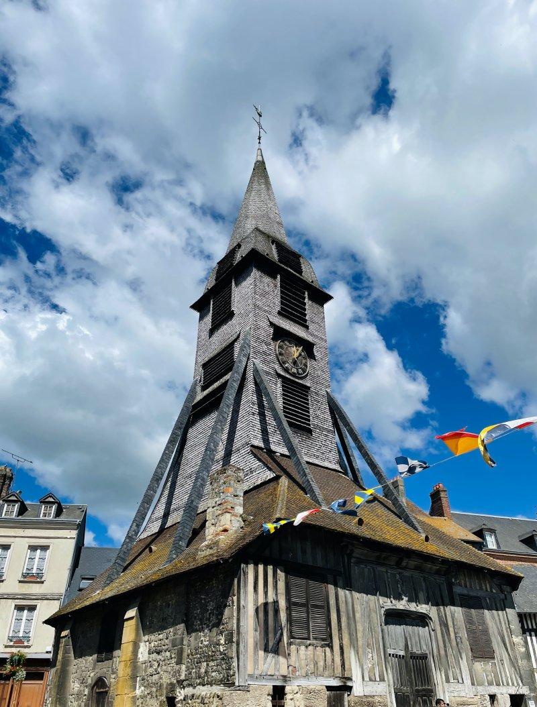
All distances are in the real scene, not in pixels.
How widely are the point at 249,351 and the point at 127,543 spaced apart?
669cm

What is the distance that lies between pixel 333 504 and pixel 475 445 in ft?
10.8

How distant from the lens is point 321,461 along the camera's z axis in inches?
640

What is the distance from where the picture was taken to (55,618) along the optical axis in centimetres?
1407

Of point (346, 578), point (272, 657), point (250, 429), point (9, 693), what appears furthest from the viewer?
point (9, 693)

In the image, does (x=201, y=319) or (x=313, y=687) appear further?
(x=201, y=319)

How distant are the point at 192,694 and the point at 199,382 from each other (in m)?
10.8

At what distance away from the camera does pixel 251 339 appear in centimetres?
1702

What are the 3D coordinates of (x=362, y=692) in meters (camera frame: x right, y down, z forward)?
(1.82, 6.56, 10.06)

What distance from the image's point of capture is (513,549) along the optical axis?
25.0 meters

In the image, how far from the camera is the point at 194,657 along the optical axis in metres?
9.85

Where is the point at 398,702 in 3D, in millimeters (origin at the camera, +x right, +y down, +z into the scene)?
(2653, 7136, 10625)

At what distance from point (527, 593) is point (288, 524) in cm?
1244

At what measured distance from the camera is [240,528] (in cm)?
1093

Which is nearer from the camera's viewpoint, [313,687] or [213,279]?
[313,687]

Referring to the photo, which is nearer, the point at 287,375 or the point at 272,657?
the point at 272,657

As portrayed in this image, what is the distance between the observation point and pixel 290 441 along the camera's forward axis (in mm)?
13648

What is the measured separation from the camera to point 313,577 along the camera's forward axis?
10.5 m

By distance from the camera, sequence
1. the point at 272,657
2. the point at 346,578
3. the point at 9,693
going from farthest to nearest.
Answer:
1. the point at 9,693
2. the point at 346,578
3. the point at 272,657

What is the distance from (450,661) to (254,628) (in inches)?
213

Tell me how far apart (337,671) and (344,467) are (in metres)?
7.65

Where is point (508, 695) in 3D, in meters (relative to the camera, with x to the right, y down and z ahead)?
(5.69, 8.11, 12.34)

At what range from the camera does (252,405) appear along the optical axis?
50.7ft
